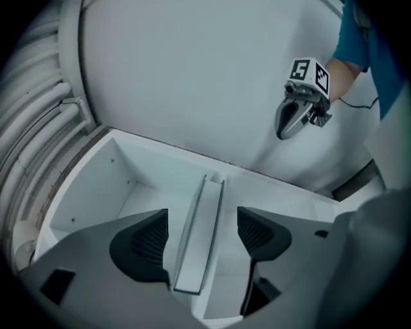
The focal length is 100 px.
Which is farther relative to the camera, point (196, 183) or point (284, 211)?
point (284, 211)

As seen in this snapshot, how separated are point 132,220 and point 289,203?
1.307 ft

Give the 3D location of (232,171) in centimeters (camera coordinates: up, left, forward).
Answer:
(-1.6, -5.7, 19.3)

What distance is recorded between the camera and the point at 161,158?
0.212 m

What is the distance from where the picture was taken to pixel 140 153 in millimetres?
217

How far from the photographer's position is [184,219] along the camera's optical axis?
0.319 metres

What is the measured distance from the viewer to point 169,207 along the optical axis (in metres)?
0.332

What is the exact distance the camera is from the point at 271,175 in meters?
0.657

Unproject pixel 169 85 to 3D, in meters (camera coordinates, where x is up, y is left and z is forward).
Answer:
(0.368, 0.163, 0.368)

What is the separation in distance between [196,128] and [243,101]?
27.5 centimetres

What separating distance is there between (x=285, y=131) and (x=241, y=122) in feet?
0.982

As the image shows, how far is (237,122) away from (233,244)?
52.9 centimetres

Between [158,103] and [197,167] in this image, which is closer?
[197,167]

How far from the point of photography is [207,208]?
0.390 feet

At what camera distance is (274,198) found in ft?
0.797

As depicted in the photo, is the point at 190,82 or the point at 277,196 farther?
the point at 190,82

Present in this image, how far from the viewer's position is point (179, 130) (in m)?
0.552
